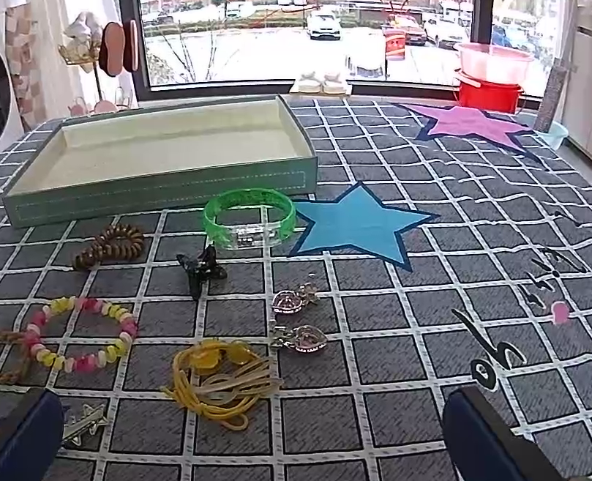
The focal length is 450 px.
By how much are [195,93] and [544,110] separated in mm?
1785

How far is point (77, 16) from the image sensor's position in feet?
5.47

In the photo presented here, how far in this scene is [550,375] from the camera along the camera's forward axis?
0.23 m

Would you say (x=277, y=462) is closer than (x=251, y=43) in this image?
Yes

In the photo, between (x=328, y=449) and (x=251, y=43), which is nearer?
(x=328, y=449)

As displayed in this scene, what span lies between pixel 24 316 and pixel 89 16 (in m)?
1.93

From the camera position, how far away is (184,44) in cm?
211.4

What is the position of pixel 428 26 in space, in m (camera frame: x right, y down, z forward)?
(0.688, -1.079, 2.031)

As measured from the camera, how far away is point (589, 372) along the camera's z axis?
0.23 meters

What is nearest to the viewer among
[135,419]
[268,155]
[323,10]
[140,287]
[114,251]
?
[135,419]

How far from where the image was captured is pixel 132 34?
178.5 cm

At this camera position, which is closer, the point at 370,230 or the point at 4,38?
the point at 370,230

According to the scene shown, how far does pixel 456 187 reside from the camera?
420 millimetres

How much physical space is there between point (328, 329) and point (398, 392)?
60 mm

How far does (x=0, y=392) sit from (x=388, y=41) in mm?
2271

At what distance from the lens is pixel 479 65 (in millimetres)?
1801

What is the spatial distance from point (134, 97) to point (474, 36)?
1761 millimetres

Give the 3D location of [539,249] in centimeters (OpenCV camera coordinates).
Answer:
(20.2, 0.5, 33.3)

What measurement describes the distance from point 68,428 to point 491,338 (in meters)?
0.25

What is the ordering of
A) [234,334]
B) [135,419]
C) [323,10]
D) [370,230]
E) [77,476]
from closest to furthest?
[77,476]
[135,419]
[234,334]
[370,230]
[323,10]

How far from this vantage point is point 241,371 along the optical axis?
0.23 metres

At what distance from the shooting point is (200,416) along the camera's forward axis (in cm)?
21.2

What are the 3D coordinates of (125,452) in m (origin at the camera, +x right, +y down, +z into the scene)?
(-0.082, 0.104, 0.191)
